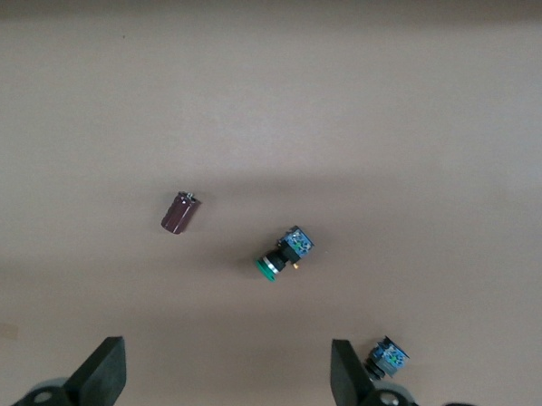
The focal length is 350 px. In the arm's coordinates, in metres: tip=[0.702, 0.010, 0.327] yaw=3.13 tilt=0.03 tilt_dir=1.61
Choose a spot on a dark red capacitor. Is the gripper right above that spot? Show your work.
Dark red capacitor: pixel (184, 206)
Going straight down, the gripper lands at: (243, 228)
Gap right in the picture ~ -0.077 m
Gap up in the picture ~ 0.034 m
Picture right, in the arm's axes = (cos(yaw), sin(yaw)) = (cos(3.13), sin(3.13)) = (-1.000, 0.012)
Picture up, in the arm's axes = (-sin(yaw), cos(yaw)) = (-0.012, -1.000)
Move = gap right * picture right + gap up * picture up = -0.077 * (-1.000, 0.012) + 0.034 * (-0.012, -1.000) = (0.077, -0.035) m
New position = tip + move = (0.702, 0.010) + (0.077, -0.035) = (0.779, -0.025) m
Distance to move = sqrt(0.077**2 + (-0.035)**2) = 0.085 m
Lined up (within 0.02 m)? 0.085 >= 0.02, so no
